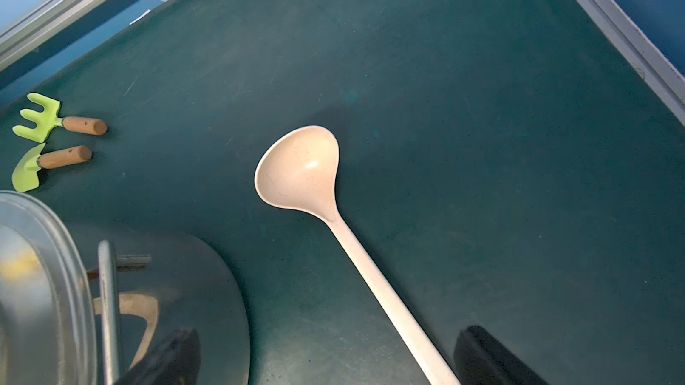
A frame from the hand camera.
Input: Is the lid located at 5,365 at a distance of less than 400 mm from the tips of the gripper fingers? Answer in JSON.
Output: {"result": true}
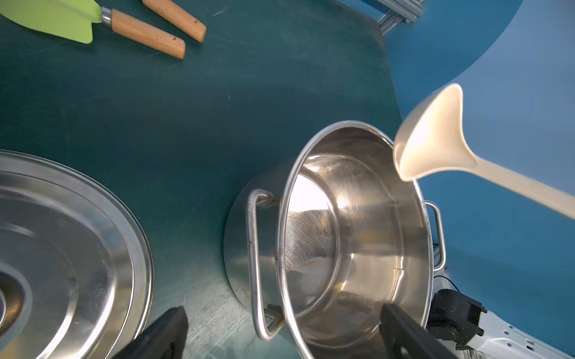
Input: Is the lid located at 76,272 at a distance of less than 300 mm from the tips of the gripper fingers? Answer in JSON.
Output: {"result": true}
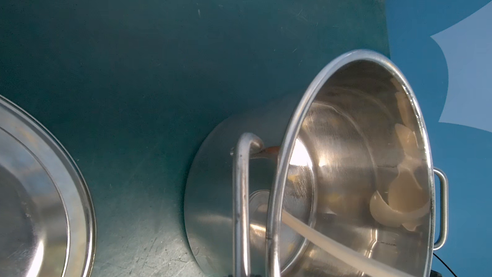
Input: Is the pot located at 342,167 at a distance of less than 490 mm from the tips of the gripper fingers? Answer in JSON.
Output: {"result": true}
